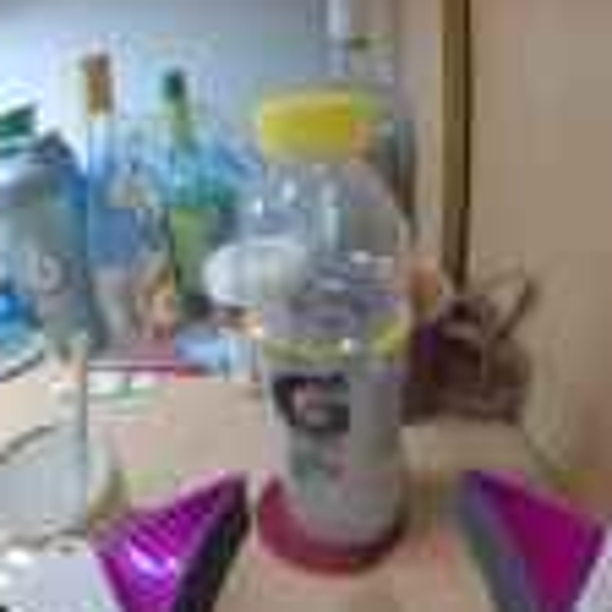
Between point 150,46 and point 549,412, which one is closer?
point 549,412

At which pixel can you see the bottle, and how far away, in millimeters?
[330, 341], 173 millimeters

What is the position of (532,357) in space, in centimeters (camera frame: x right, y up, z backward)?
(15.4, -3.7, -30.1)

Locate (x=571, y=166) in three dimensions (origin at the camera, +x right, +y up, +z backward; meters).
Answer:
(0.143, 0.076, -0.224)

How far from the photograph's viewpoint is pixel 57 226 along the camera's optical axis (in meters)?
0.383

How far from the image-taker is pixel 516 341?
0.319m

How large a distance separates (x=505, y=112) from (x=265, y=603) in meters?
0.338

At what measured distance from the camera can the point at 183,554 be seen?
10.1cm

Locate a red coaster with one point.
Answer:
(330, 560)

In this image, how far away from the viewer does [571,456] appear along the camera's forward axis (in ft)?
0.873

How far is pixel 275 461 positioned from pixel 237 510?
0.665ft

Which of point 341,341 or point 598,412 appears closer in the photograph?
point 341,341

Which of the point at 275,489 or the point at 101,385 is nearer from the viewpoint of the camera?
the point at 275,489

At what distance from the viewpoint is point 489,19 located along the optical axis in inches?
10.19

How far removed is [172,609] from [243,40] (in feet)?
2.144

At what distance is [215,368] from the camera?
426mm

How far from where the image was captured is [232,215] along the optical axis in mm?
459

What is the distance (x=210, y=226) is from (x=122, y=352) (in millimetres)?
152

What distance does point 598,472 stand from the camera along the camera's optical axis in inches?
9.34
